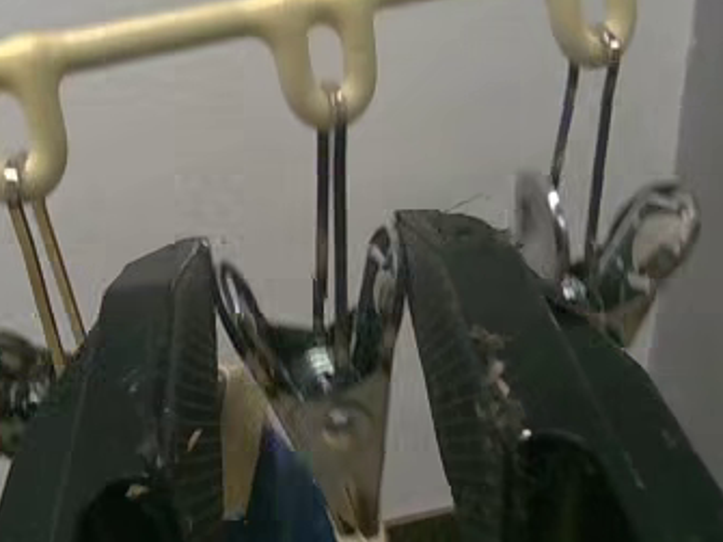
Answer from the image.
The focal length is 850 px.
What's the depth of point [618, 512] in this frame? Answer in meters. 0.068 m.
Which of the two, point [469, 221] or point [482, 355], is further from the camera? Looks like point [469, 221].
How far off is point [680, 480] from point [618, 512]? Answer in meters. Around 0.005 m, point to point.
Looking at this photo, what's the depth of point [141, 385]? Answer in meters. 0.074 m, roughly.
